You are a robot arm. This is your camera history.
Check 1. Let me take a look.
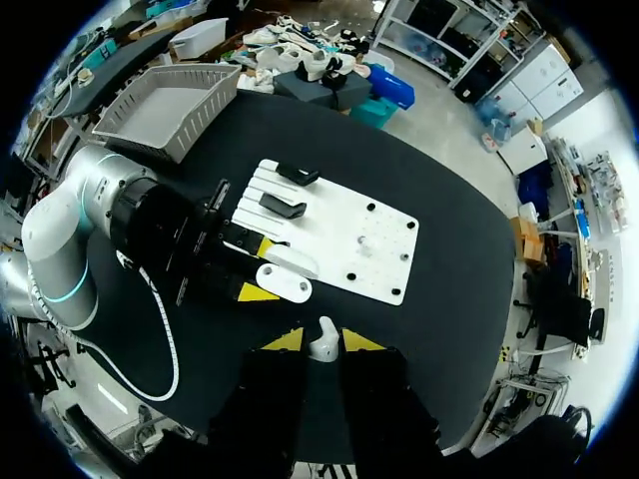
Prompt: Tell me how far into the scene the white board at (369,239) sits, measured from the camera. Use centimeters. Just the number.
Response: 33.2

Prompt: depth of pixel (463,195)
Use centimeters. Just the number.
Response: 41.1

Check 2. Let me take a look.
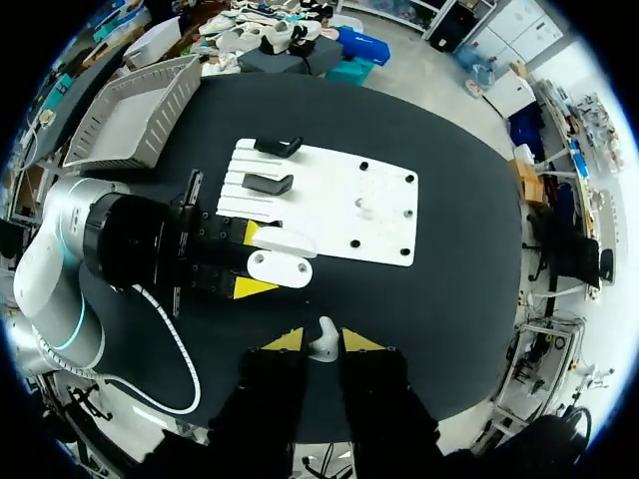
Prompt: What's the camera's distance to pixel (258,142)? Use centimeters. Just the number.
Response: 25.5

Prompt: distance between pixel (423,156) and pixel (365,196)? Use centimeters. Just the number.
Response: 15.8

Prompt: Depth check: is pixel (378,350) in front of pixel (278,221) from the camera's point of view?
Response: Yes

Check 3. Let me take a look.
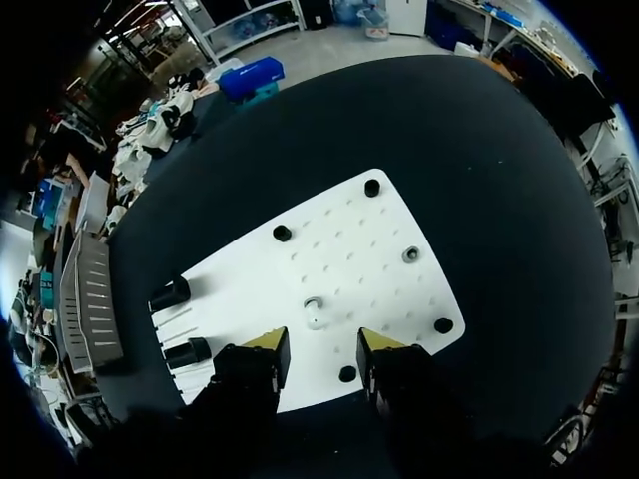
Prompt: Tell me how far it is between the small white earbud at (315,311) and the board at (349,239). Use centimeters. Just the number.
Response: 6.1

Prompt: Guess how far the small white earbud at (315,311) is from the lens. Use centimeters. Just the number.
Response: 15.2

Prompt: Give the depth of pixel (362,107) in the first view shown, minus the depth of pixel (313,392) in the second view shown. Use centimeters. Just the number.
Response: 70.0

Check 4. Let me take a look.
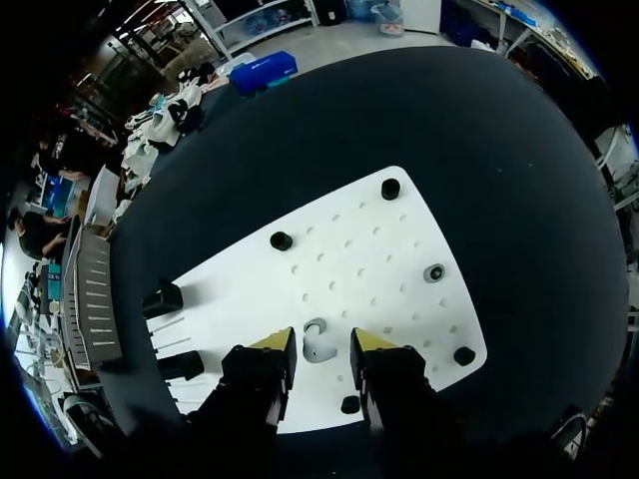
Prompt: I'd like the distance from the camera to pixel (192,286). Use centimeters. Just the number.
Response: 15.8

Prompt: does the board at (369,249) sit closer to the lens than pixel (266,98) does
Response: Yes

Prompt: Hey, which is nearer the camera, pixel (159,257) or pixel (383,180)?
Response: pixel (383,180)

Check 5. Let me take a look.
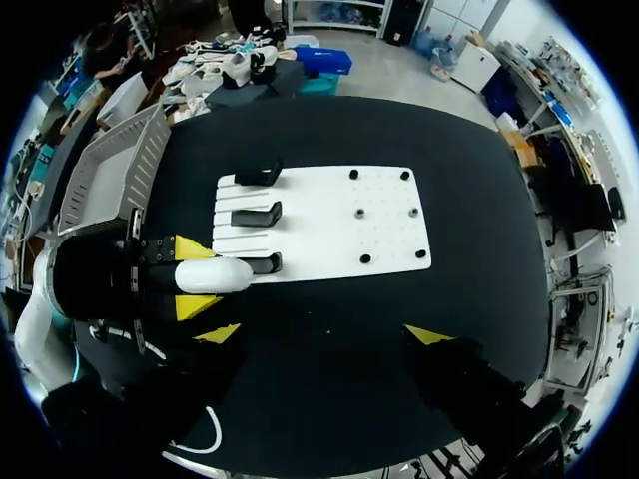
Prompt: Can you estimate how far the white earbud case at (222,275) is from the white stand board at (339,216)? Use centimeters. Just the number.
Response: 18.9

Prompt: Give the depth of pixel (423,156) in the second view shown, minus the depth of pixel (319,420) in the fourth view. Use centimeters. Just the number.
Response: 21.3

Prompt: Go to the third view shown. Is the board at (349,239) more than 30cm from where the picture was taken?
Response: No

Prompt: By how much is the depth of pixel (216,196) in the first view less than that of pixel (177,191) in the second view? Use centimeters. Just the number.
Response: 8.5

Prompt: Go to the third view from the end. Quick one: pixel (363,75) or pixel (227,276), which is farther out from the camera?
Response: pixel (363,75)

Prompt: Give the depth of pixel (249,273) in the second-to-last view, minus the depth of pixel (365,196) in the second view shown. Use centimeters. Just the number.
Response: -15.2

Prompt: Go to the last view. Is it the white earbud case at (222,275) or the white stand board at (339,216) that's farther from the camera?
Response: white stand board

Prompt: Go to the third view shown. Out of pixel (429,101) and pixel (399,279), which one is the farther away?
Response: pixel (429,101)

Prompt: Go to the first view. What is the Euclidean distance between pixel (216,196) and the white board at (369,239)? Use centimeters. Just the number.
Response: 23.6

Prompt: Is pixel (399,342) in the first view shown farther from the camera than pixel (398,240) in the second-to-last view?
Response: Yes

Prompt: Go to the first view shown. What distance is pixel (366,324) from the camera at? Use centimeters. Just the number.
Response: 31.5

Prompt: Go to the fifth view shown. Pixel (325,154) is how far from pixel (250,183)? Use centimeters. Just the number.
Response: 12.4

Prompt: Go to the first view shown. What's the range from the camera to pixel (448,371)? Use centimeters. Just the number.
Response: 32.8

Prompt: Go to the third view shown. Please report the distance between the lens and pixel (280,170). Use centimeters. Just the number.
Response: 19.3

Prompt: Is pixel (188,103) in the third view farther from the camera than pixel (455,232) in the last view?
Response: Yes

